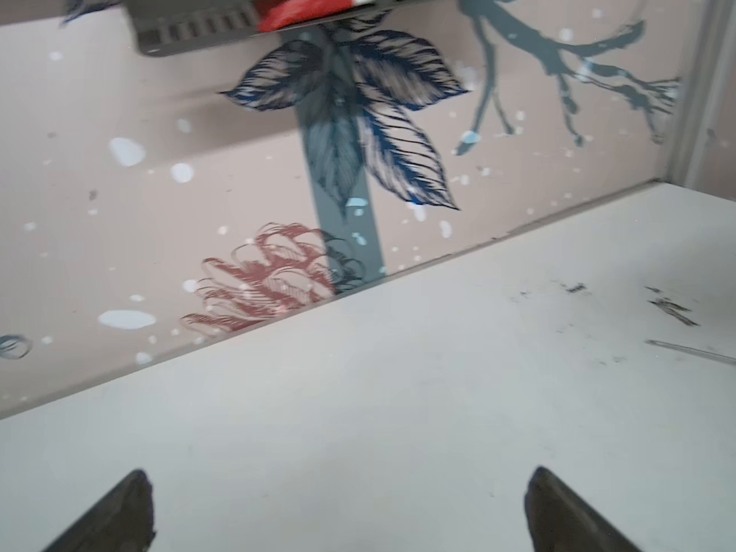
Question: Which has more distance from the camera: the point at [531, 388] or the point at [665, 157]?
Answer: The point at [665, 157].

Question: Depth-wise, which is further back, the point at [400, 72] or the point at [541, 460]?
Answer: The point at [400, 72].

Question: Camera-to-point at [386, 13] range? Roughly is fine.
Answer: Roughly 46 cm.

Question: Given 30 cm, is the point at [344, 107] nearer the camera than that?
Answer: No.

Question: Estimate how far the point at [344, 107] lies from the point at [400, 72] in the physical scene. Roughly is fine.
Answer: Roughly 9 cm.

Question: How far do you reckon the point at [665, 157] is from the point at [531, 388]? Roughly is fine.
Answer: Roughly 59 cm.

